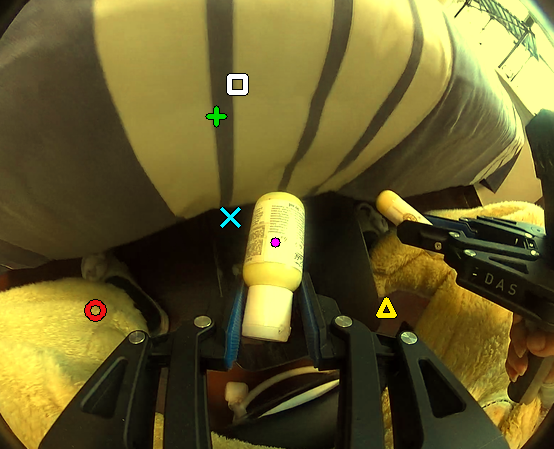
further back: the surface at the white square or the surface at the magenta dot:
The surface at the magenta dot
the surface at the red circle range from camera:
18.3 centimetres
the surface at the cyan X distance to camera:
25.1 centimetres
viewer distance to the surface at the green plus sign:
9.3 centimetres
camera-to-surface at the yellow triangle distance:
47.7 centimetres
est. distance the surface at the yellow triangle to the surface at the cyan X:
45.2 centimetres
